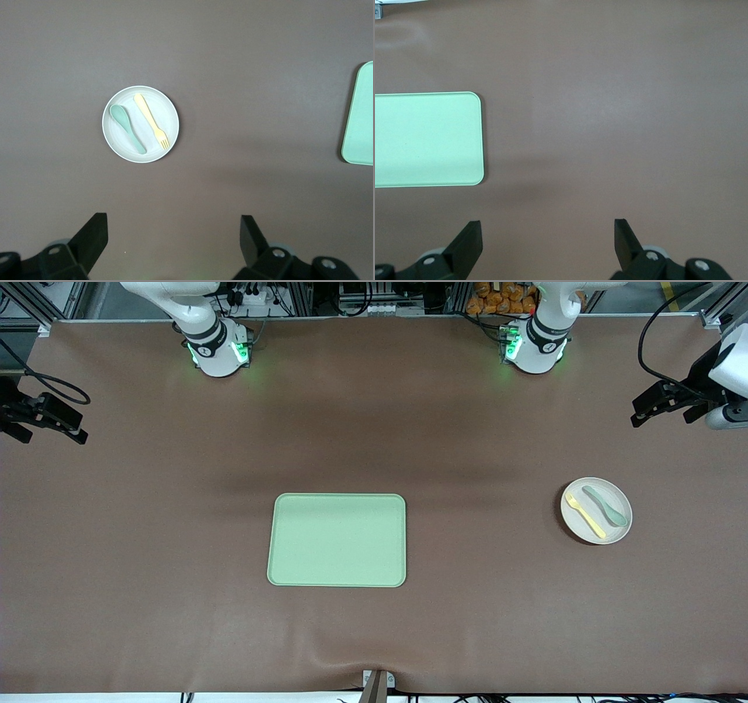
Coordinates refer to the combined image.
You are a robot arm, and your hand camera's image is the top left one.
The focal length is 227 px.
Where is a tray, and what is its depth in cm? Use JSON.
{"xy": [359, 114], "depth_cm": 58.5}
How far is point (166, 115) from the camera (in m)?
0.598
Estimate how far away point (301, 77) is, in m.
0.582
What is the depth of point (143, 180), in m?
0.627
